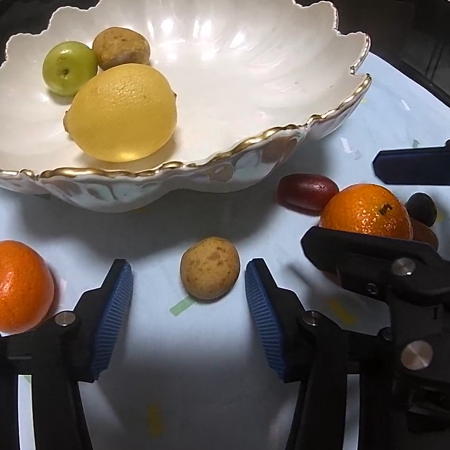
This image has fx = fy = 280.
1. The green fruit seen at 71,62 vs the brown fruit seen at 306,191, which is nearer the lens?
The brown fruit is nearer.
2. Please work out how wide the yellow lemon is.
Looks like 0.058 m.
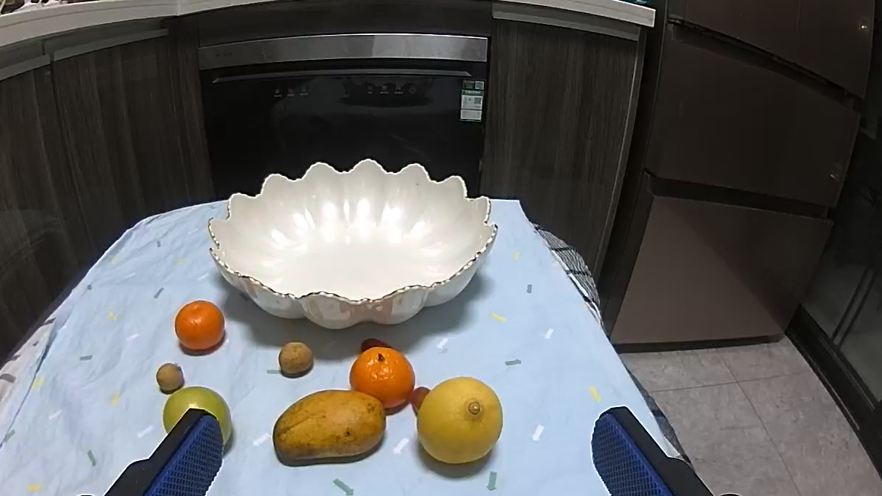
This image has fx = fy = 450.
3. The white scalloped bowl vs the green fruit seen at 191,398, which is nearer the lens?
The green fruit is nearer.
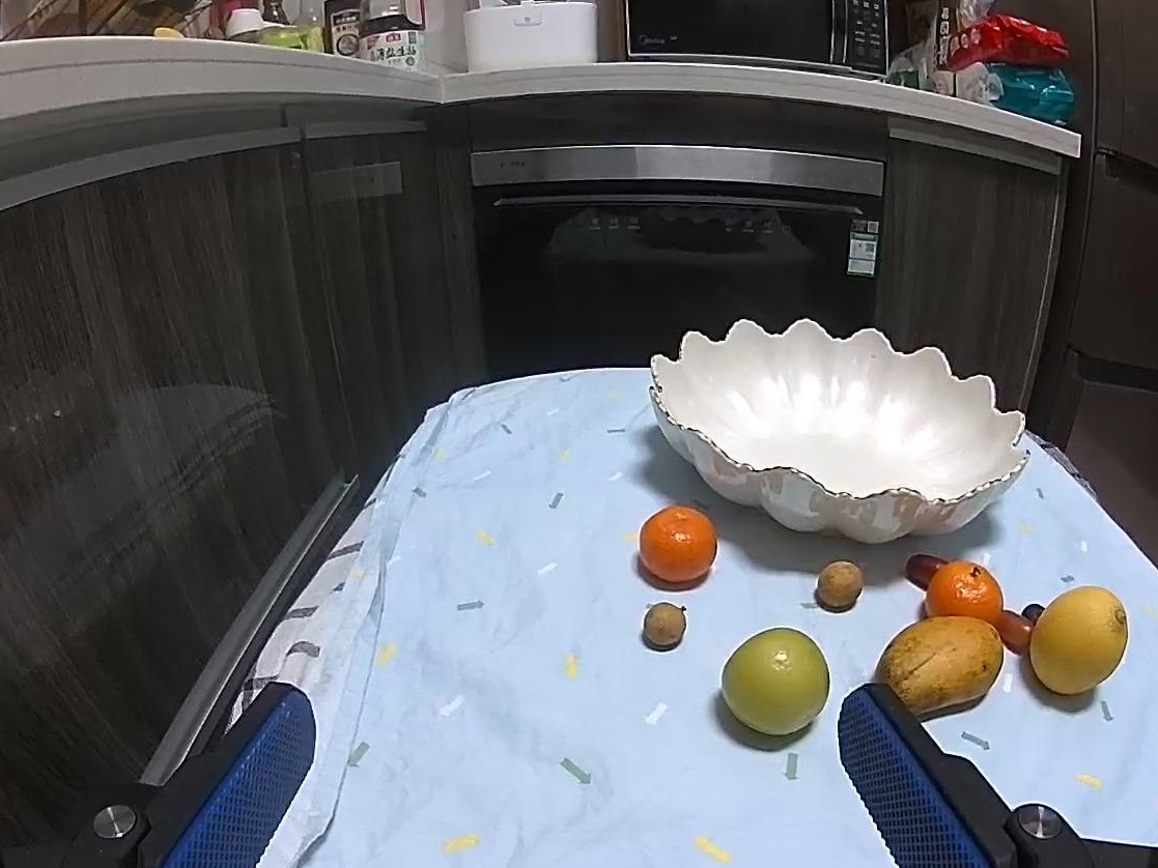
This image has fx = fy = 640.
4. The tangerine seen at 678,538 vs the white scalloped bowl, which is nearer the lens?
The tangerine is nearer.
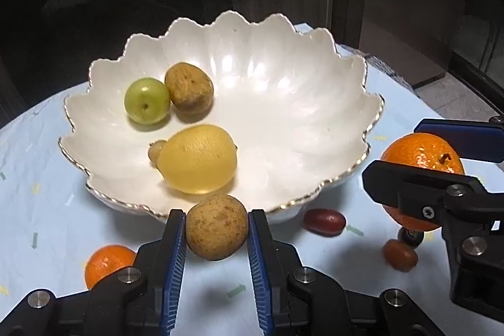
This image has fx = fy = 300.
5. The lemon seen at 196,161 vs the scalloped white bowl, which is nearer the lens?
The lemon is nearer.
